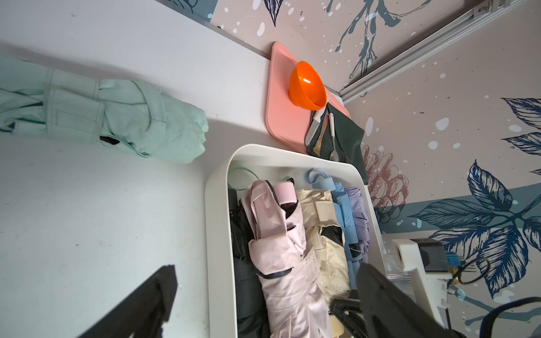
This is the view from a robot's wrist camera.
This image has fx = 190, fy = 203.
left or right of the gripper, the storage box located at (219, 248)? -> left
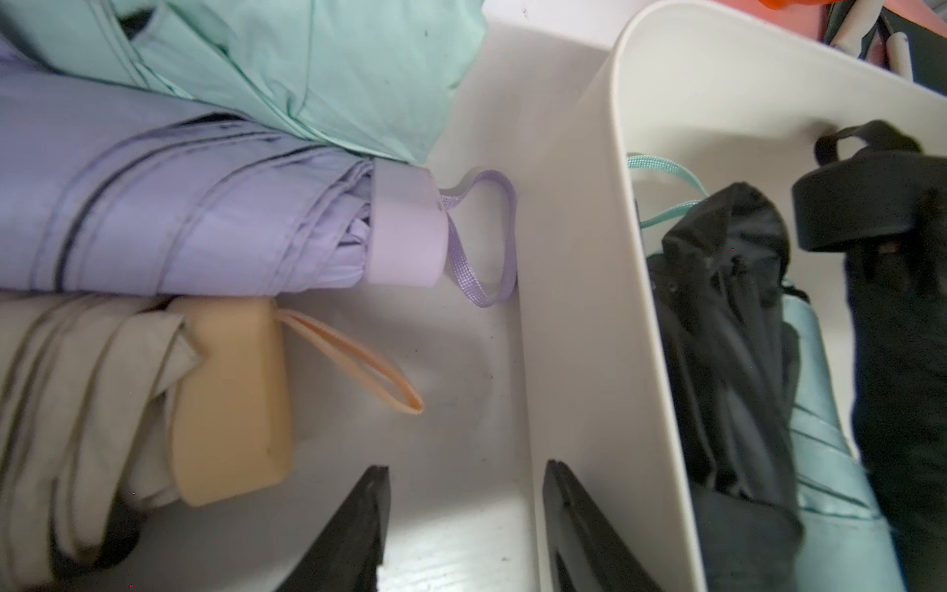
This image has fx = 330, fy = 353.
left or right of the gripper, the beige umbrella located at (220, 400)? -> left
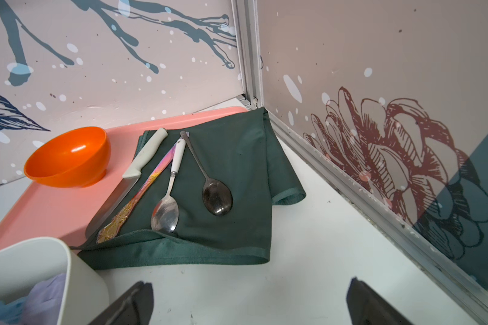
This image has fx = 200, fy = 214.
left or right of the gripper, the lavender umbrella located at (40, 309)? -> left
